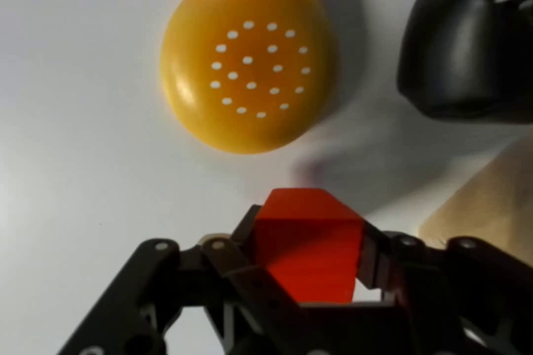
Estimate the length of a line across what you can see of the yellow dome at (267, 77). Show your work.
Physical size ≈ 6.9 cm
Endpoints: (160, 77), (336, 77)
Apparent size = 336 - 160 = 176 px
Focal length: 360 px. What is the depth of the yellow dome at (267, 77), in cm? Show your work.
Depth = focal length · physical size / apparent size = 360 · 6.9 / 176 = 14.1 cm
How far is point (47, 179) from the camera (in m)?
0.172
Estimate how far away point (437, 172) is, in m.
0.181
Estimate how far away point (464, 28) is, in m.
0.106
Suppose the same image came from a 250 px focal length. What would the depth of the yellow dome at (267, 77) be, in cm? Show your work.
Depth = focal length · physical size / apparent size = 250 · 6.9 / 176 = 9.8 cm
